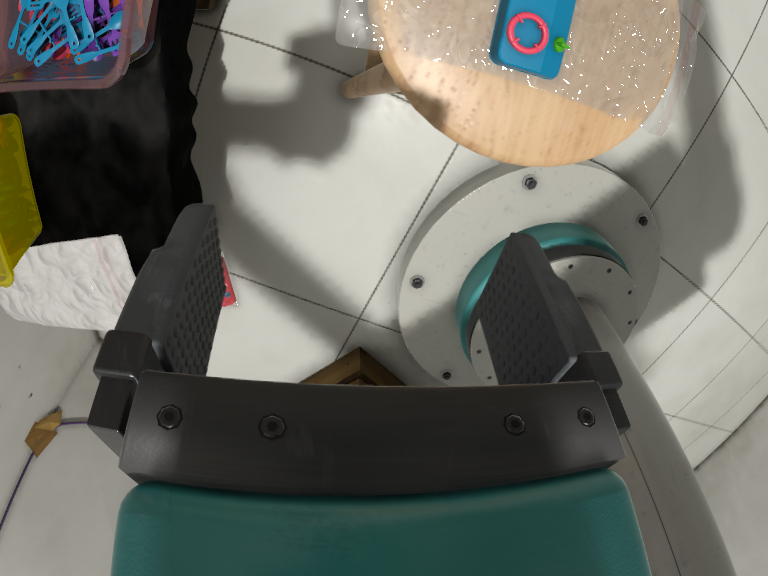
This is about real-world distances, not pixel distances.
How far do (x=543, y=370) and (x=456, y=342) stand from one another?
65.0 cm

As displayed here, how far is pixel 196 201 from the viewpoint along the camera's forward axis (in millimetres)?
394

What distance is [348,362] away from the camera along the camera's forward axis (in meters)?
0.786

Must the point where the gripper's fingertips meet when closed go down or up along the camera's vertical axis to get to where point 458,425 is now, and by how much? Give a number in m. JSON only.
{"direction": "down", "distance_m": 0.034}

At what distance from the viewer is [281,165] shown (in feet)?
1.883

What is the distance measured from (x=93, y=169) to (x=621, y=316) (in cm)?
78.1

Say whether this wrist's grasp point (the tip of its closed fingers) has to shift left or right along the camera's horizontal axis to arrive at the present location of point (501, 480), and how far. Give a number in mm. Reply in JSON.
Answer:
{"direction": "right", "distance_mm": 27}

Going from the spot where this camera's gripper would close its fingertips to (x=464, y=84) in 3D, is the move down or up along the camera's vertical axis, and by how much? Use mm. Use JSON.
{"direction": "up", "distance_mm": 134}

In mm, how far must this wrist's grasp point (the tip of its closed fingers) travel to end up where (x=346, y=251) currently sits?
544

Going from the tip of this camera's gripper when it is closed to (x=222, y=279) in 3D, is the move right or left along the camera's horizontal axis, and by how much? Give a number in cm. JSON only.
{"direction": "left", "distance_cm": 4.8}

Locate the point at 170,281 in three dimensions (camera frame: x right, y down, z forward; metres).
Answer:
(-0.051, -0.002, 0.085)

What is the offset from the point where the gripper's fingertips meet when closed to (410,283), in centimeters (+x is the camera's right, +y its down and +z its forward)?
(5.2, 0.2, 52.2)

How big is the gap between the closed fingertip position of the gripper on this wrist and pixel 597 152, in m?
0.253

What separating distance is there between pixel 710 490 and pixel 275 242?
2.236 m

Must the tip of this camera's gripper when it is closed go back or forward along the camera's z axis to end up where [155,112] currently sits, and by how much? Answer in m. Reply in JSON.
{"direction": "forward", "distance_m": 0.157}

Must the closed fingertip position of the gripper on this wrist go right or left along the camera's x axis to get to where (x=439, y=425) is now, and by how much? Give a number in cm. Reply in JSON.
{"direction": "right", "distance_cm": 1.7}

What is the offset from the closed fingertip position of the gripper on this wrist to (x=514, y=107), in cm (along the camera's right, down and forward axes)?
(10.3, -12.4, 12.6)

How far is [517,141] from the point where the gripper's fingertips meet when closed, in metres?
0.205

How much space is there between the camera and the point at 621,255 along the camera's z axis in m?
0.631

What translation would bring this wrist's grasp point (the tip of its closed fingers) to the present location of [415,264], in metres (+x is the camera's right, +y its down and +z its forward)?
(0.058, -0.029, 0.503)
